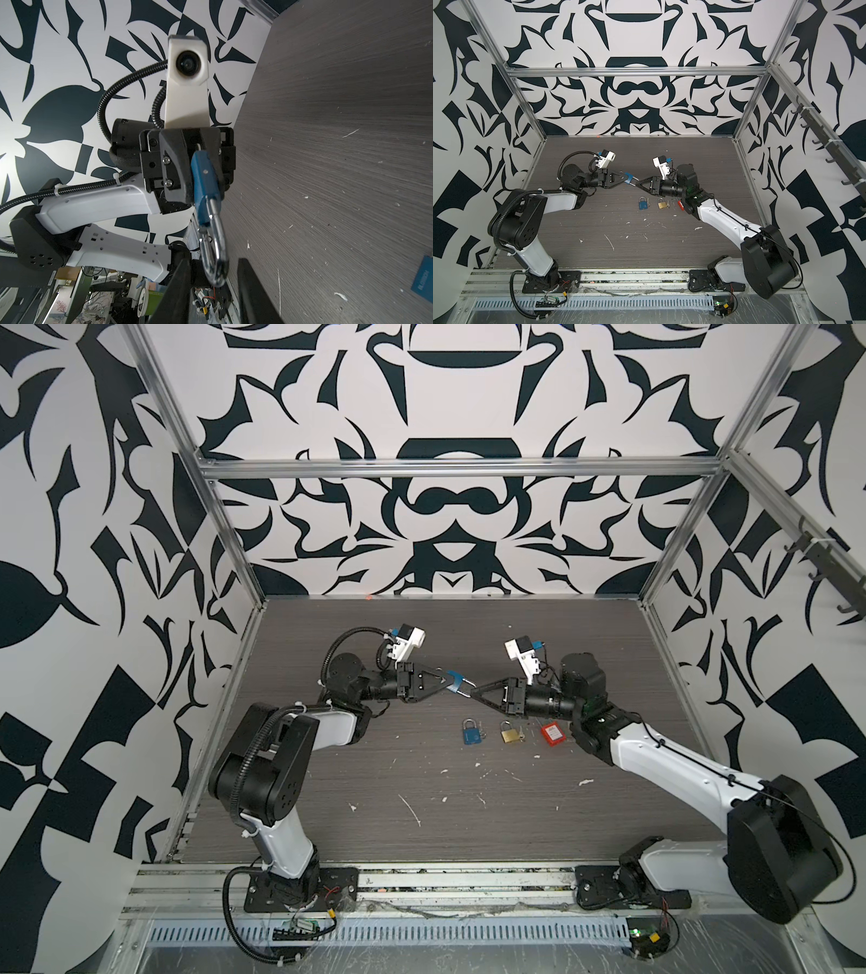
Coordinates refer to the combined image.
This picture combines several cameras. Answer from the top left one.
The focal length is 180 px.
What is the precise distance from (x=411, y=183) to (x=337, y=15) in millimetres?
352

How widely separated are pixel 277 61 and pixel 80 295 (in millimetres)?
1210

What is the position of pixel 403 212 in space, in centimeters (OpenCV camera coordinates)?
(20.9, 5.3, 20.5)

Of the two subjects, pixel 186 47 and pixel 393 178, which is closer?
pixel 186 47

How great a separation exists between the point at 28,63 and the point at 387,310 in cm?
88.6

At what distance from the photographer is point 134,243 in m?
0.398

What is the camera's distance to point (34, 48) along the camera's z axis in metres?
0.510

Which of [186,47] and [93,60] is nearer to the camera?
[186,47]

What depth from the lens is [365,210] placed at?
238 mm

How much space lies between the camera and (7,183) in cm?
56.4

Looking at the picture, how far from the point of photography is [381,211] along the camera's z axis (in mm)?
222

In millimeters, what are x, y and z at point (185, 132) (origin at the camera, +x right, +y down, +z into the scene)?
(-30, -27, 178)

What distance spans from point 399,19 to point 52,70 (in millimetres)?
798

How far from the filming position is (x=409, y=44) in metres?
0.250

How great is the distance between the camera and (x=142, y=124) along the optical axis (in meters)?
0.251

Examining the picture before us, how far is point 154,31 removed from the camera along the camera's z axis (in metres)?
0.594

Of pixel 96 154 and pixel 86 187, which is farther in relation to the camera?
pixel 96 154
